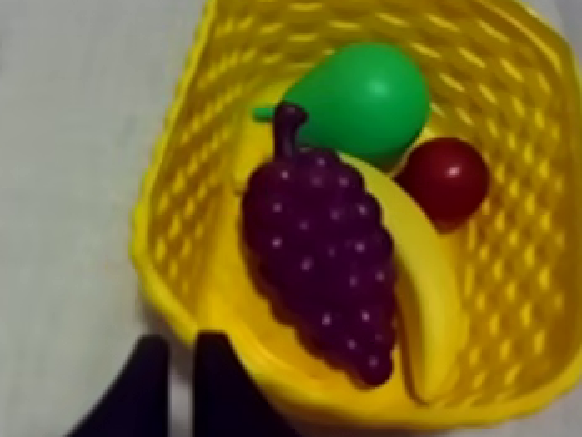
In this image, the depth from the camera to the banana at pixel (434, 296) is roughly 29.7 cm.
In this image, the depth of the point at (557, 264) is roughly 26.9 cm.
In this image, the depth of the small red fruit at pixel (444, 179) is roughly 32.1 cm.
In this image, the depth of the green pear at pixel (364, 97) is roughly 31.6 cm.
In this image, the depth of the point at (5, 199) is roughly 31.5 cm.
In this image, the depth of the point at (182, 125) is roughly 23.7 cm.
